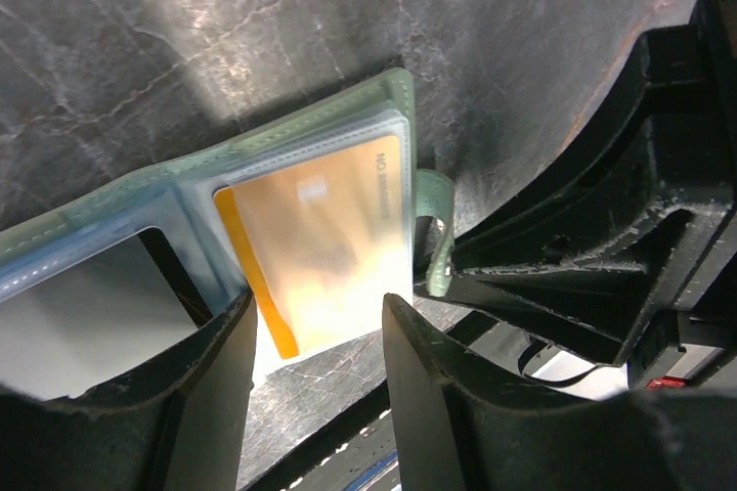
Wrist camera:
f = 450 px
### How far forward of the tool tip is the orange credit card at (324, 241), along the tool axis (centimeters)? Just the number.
1.0

